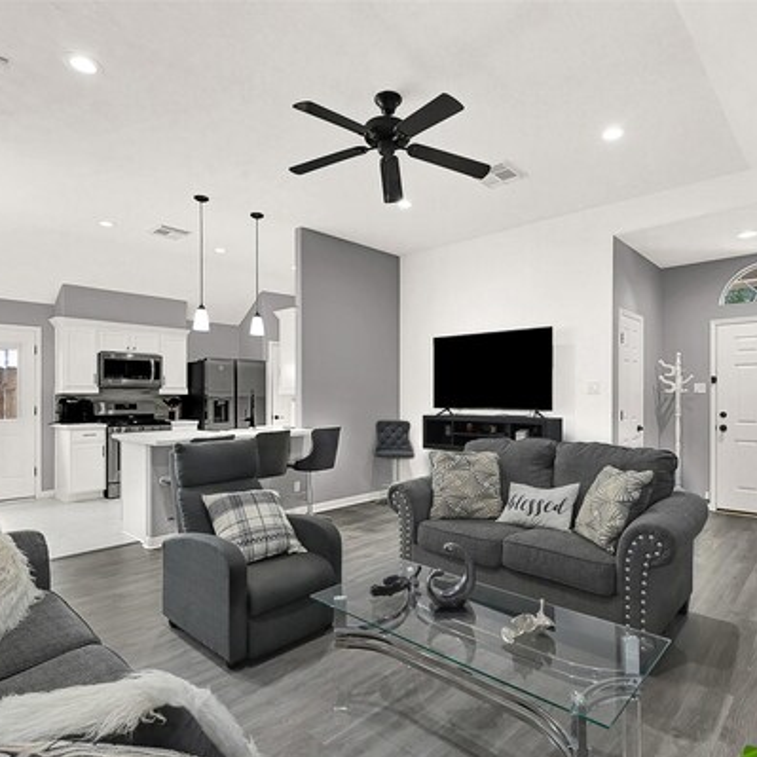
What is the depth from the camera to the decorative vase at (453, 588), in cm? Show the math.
Opposite edges: (467, 550), (437, 611)
Actual span across the view ≈ 28.5 cm
Span in the image = sqrt((467 - 437)^2 + (611 - 550)^2) = 68 px
Focal length ≈ 520 px
Distance = focal length * actual span / span in the image = 520 * 28.5 / 68 = 217.9 cm
